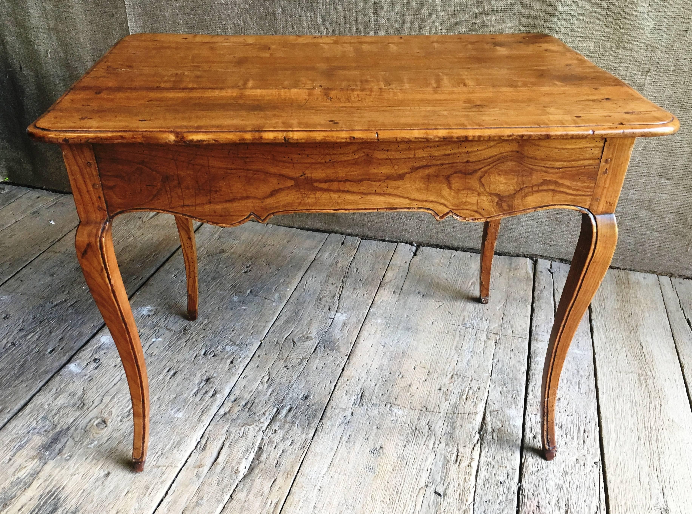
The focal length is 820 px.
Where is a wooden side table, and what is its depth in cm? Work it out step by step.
Location: (343, 150)
Edge pixels: (33, 135), (677, 126)
Apparent size = √((677 − 33)² + (135 − 126)²) = 644 px
Physical size ≈ 107.4 cm
Distance from the camera = focal length × physical size ÷ apparent size = 820 × 107.4 ÷ 644 = 136.8 cm
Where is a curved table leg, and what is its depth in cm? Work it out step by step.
Location: (116, 320)
Edge pixels: (91, 223), (143, 468)
Apparent size = √((143 − 91)² + (468 − 223)²) = 250 px
Physical size ≈ 44.1 cm
Distance from the camera = focal length × physical size ÷ apparent size = 820 × 44.1 ÷ 250 = 144.6 cm
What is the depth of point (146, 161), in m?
1.324
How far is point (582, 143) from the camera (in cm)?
131.6
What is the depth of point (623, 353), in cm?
192.3
